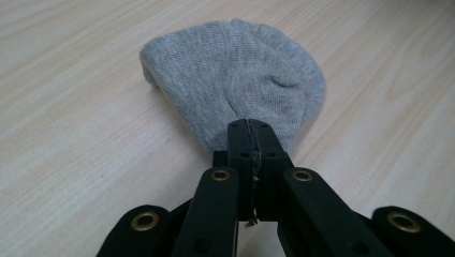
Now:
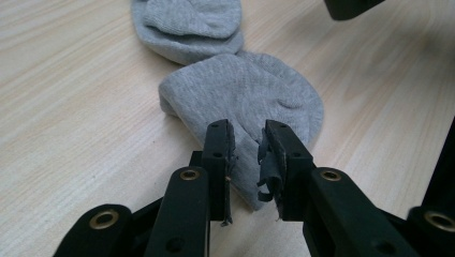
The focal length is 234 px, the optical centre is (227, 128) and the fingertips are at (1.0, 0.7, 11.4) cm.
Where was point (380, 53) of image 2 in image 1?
[431, 45]
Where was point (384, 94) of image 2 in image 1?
[434, 96]
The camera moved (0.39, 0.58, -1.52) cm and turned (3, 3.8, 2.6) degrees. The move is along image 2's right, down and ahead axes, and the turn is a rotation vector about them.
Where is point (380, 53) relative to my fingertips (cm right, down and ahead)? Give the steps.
In image 1: (431, 45)
Lens distortion: small
Without the rotation = (431, 45) rotated by (-3, -3.8, -2.6) degrees = (399, 54)
Shift in x = 399 - 380 = 19 px
Pixels from centre = 399 - 227 = 172 px
Depth = (focal length × move right - pixels from centre × move ahead) / shift = (234 × 0.39 - 172 × (-1.52)) / 19 = (91.26 - (-261.44)) / 19 = 352.7 / 19 = 18.6 cm
Right of the camera ≈ 12.3 cm
Down from the camera ≈ -6.1 cm
From the fingertips = (right, down, depth) - fingertips = (12.3, -6.1, 18.6) - (1.0, 0.7, 11.4) = (11.3, -6.8, 7.2) cm
Between the fingers? no
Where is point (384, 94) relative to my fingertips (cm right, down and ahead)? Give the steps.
In image 1: (434, 96)
Lens distortion: small
Without the rotation = (434, 96) rotated by (-3, -3.8, -2.6) degrees = (405, 101)
Shift in x = 405 - 384 = 21 px
Pixels from centre = 405 - 227 = 178 px
Depth = (focal length × move right - pixels from centre × move ahead) / shift = (234 × 0.39 - 178 × (-1.52)) / 21 = (91.26 - (-270.56)) / 21 = 361.82 / 21 = 17.2 cm
Right of the camera ≈ 11.7 cm
Down from the camera ≈ -2.5 cm
From the fingertips = (right, down, depth) - fingertips = (11.7, -2.5, 17.2) - (1.0, 0.7, 11.4) = (10.7, -3.2, 5.8) cm
Between the fingers? no
